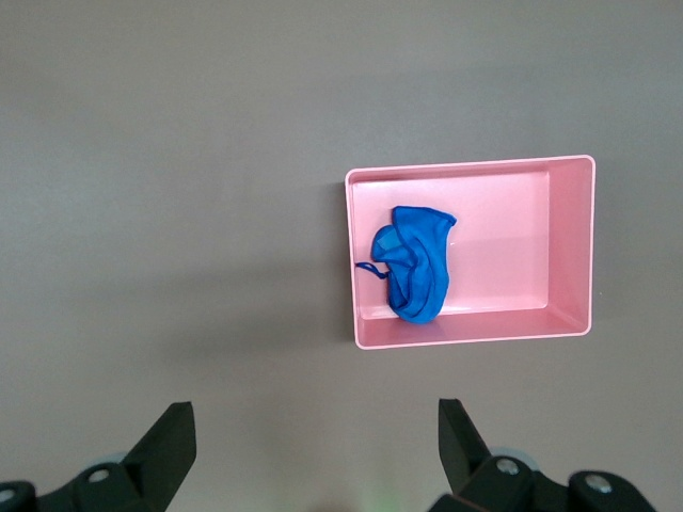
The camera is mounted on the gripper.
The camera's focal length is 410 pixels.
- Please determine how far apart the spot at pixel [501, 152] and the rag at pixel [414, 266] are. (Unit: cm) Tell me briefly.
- Roughly 21.7 cm.
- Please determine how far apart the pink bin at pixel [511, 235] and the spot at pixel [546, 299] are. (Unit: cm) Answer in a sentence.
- I get 12.0 cm.
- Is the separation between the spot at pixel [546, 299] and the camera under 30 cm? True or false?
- false
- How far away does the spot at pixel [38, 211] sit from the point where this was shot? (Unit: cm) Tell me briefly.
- 63.9 cm from the camera.
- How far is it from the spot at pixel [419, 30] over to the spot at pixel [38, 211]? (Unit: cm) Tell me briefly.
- Roughly 64.3 cm.
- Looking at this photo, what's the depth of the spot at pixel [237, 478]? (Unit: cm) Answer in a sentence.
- It's roughly 70.8 cm from the lens.
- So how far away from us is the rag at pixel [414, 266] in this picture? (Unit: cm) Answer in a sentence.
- It's about 62.3 cm away.
